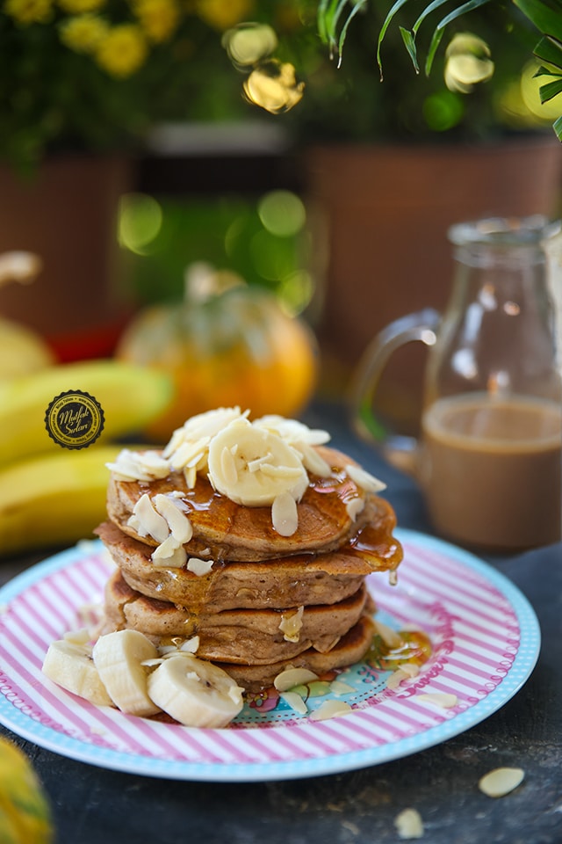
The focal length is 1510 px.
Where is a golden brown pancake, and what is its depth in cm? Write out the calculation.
Location: (238, 578)
Opposite edges: (117, 564), (383, 567)
Size in the image = √((383 − 117)² + (567 − 564)²) = 266 px
Actual size ≈ 9.0 cm
Depth = focal length × actual size / size in the image = 1510 × 9.0 / 266 = 51.1 cm
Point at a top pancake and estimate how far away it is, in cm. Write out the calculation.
Location: (255, 523)
Opposite edges: (107, 510), (394, 518)
Size in the image = √((394 − 107)² + (518 − 510)²) = 287 px
Actual size ≈ 9.8 cm
Depth = focal length × actual size / size in the image = 1510 × 9.8 / 287 = 51.6 cm
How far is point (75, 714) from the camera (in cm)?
48.4
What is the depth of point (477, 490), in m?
0.645
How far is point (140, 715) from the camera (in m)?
0.489
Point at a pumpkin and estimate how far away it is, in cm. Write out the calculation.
Location: (224, 355)
Opposite edges: (117, 348), (315, 360)
Size in the image = √((315 − 117)² + (360 − 348)²) = 198 px
Actual size ≈ 10.5 cm
Depth = focal length × actual size / size in the image = 1510 × 10.5 / 198 = 80.1 cm
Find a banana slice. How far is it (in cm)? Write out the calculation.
Location: (255, 465)
Opposite edges: (209, 446), (306, 487)
Size in the image = √((306 − 209)² + (487 − 446)²) = 105 px
Actual size ≈ 3.6 cm
Depth = focal length × actual size / size in the image = 1510 × 3.6 / 105 = 51.8 cm
